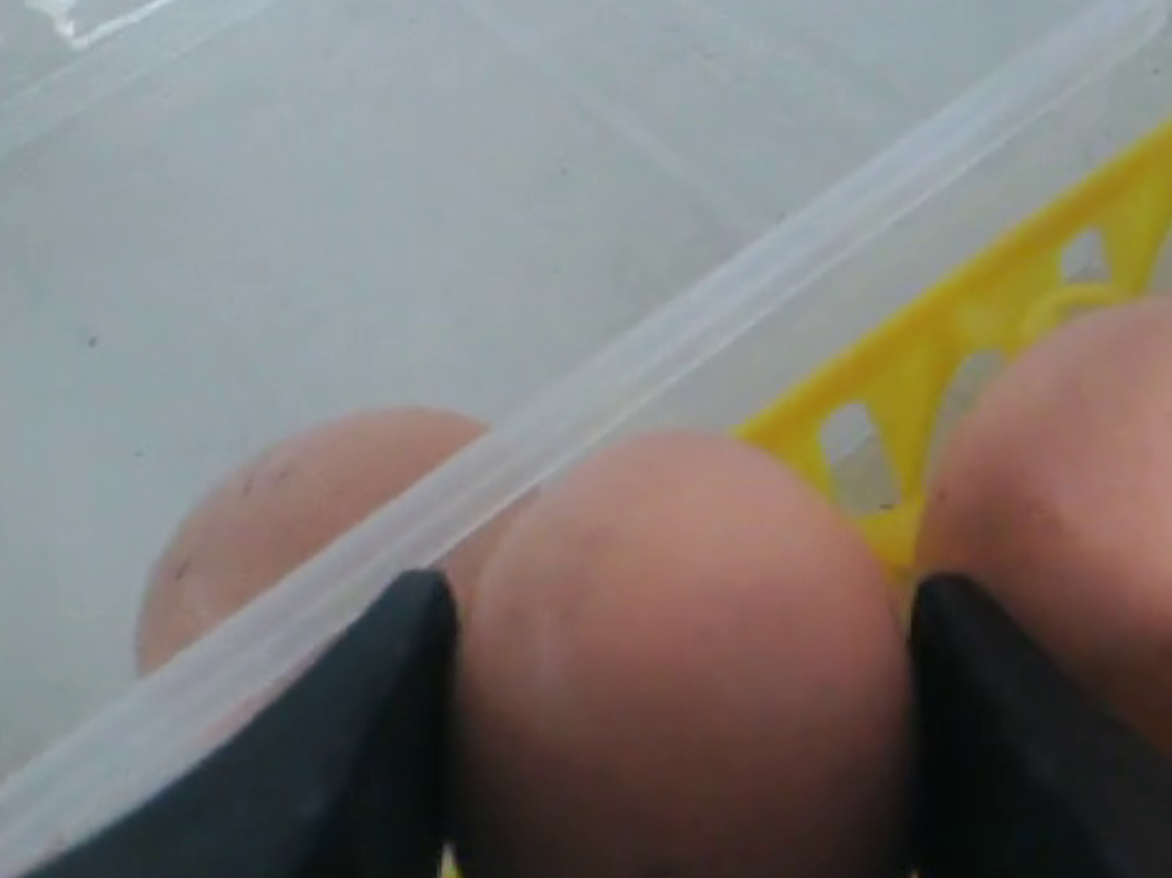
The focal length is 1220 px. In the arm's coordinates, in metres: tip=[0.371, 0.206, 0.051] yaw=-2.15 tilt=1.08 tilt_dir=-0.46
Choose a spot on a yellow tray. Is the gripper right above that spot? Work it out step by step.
Yellow tray: at (1022, 284)
Spot straight below the gripper: (668, 692)
Error right in the picture ≈ 0.046 m
Error up in the picture ≈ 0.068 m
Picture right, in the arm's axes = (cos(yaw), sin(yaw)) = (cos(-2.15), sin(-2.15)) = (-0.547, -0.837)
Picture up, in the arm's axes = (-sin(yaw), cos(yaw)) = (0.837, -0.547)
Move = error right * picture right + error up * picture up = 0.046 * (-0.547, -0.837) + 0.068 * (0.837, -0.547) = (0.032, -0.076) m
New position = tip + move = (0.371, 0.206) + (0.032, -0.076) = (0.403, 0.130) m
Distance to move = sqrt(0.032^2 + (-0.076)^2) = 0.082 m
Lined up (within 0.02 m)? 0.082 >= 0.02, so no
